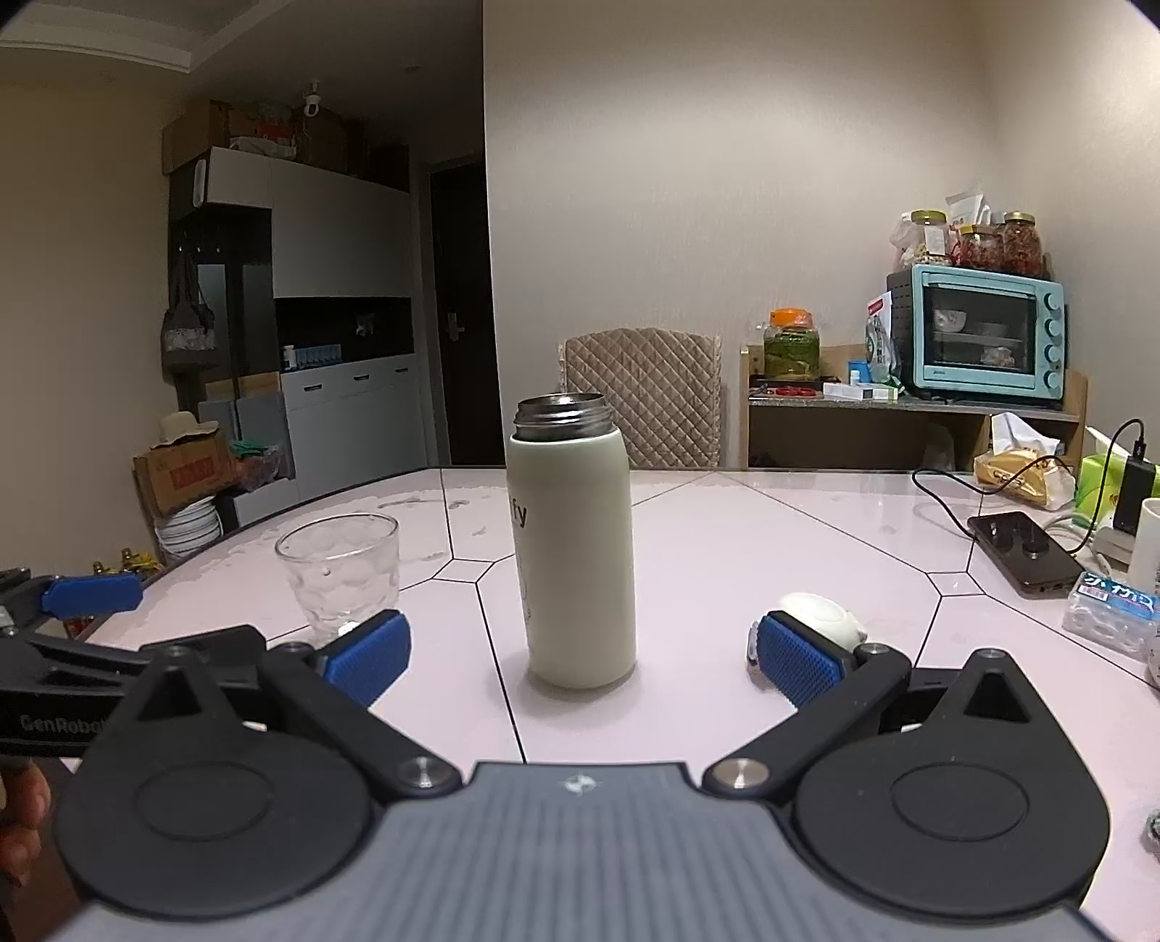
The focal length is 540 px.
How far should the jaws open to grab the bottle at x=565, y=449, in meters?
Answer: Probably around 0.061 m.
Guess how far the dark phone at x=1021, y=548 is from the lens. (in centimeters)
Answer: 37.2 cm from the camera.
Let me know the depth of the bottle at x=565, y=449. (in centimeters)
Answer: Roughly 25.8 cm.
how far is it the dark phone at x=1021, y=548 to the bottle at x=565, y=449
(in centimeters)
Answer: Around 43.3 cm.
